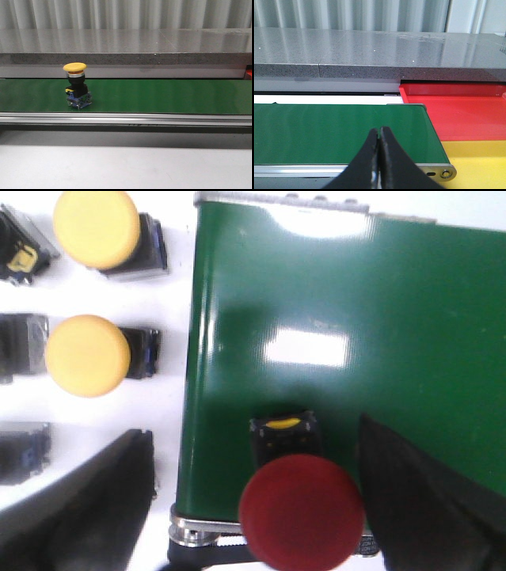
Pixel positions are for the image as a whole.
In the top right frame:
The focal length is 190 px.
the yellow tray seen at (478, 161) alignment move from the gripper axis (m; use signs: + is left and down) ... (-0.169, 0.165)
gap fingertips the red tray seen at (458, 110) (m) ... 0.424
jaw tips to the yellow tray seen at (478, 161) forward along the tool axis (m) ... 0.178
